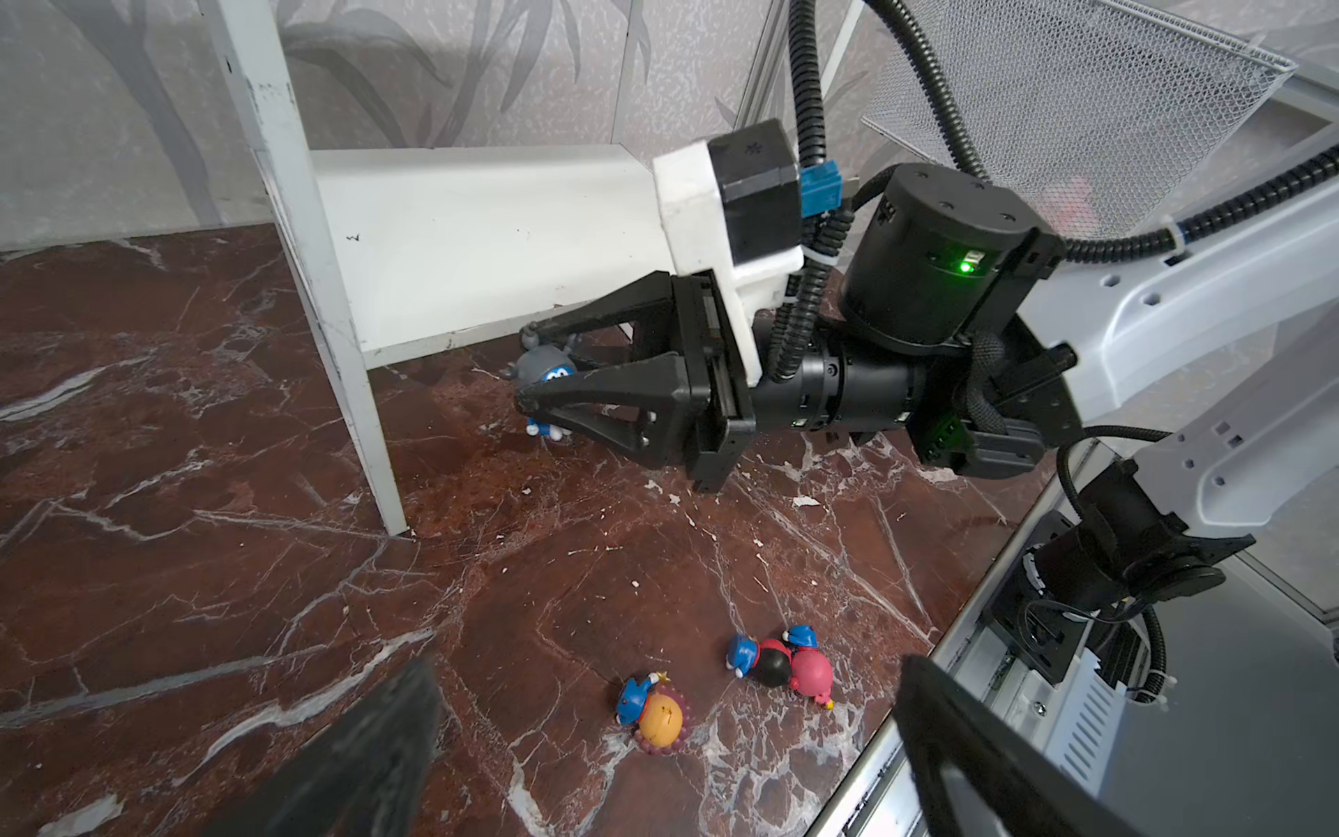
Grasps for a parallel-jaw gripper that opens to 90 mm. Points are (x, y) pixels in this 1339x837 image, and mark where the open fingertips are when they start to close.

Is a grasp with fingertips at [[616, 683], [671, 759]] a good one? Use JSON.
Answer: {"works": true}

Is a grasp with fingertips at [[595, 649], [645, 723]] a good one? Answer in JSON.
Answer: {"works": false, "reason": "finger_hits_object"}

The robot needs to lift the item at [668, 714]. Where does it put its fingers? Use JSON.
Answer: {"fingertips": [[615, 674], [678, 762]]}

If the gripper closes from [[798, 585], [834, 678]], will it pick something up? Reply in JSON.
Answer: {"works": false, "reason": "slips"}

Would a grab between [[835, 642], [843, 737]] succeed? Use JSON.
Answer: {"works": false, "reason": "misses"}

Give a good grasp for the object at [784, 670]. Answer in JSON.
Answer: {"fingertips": [[764, 626], [786, 711]]}

